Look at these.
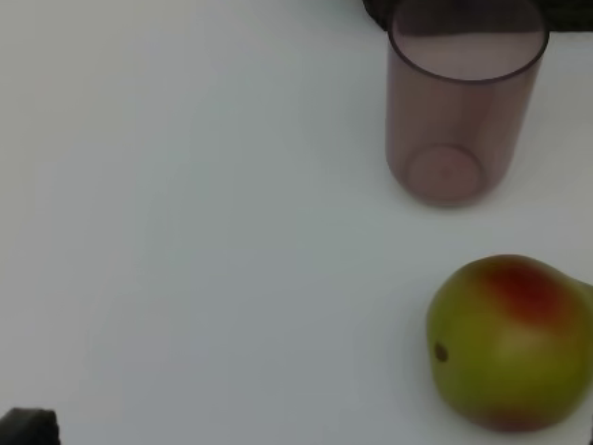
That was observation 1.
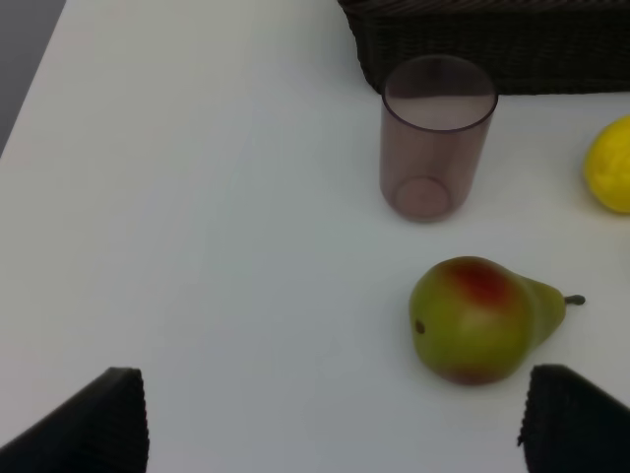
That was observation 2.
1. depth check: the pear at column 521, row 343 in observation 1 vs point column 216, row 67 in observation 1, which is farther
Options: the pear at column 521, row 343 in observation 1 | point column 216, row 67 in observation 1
point column 216, row 67 in observation 1
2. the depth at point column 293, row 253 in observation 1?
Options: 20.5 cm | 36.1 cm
36.1 cm
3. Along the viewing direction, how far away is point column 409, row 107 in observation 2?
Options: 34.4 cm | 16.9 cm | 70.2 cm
34.4 cm
